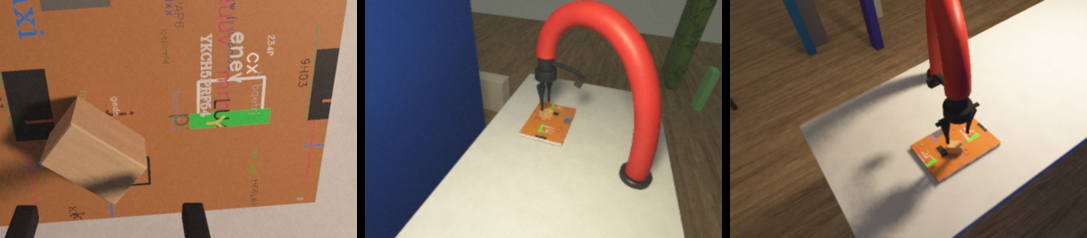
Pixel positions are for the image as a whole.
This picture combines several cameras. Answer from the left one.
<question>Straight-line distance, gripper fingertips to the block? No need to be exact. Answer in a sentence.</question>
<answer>The gap between the jaw tips and the block is about 1 inch.</answer>
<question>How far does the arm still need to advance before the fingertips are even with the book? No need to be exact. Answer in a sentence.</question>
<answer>Along the tool axis, the book sits beyond the tool tip by 2 inches.</answer>
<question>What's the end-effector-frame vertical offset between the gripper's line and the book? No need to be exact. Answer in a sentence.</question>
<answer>The TCP, moving up or down in the tool frame to center on the book, needs to go 2 inches up.</answer>
